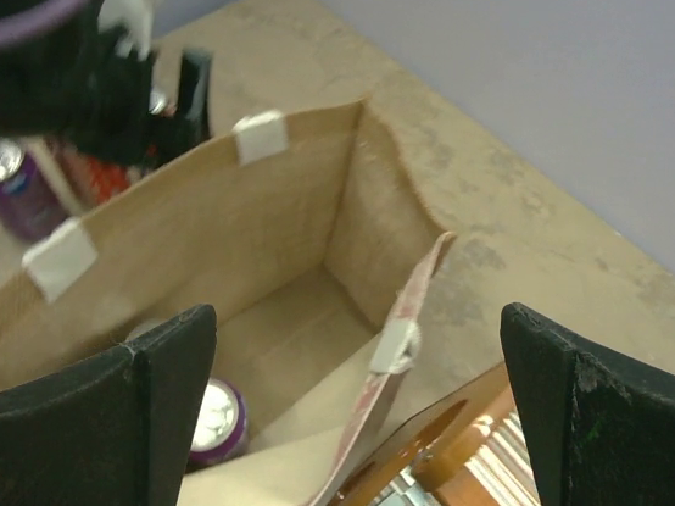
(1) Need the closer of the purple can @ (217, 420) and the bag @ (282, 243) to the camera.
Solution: The purple can is in front.
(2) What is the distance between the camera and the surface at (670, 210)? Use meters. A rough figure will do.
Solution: It's 0.61m away.
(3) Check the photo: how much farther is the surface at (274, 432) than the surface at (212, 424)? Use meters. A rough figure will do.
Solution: 0.10m more distance.
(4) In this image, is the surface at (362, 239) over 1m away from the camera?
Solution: no
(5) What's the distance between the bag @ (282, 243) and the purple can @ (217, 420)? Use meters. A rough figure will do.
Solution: Estimated: 0.18m.
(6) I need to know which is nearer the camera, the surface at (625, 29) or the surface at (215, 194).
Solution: The surface at (215, 194) is closer.
